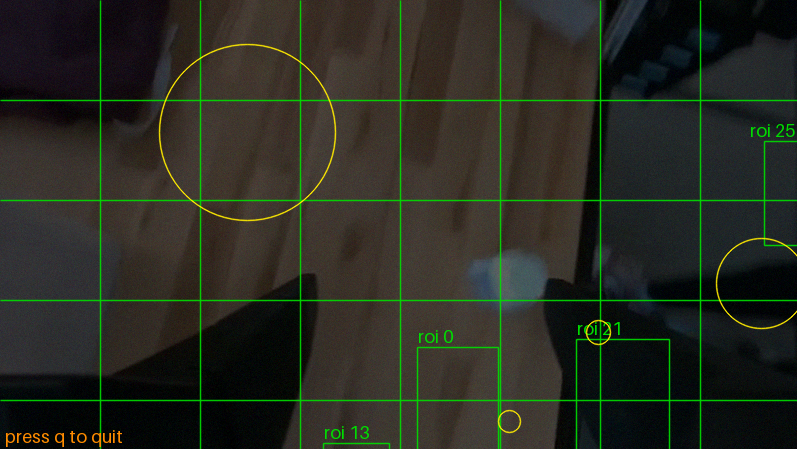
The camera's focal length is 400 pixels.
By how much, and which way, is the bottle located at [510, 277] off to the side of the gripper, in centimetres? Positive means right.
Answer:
+8.6
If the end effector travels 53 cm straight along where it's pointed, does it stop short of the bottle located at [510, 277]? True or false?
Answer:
False
